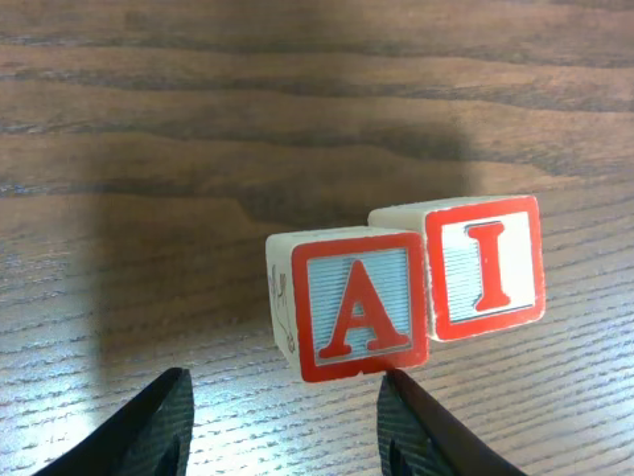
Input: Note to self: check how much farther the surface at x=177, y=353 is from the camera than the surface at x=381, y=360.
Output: 0.8 in.
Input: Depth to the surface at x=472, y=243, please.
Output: 3.9 in.
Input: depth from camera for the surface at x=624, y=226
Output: 5.9 in.
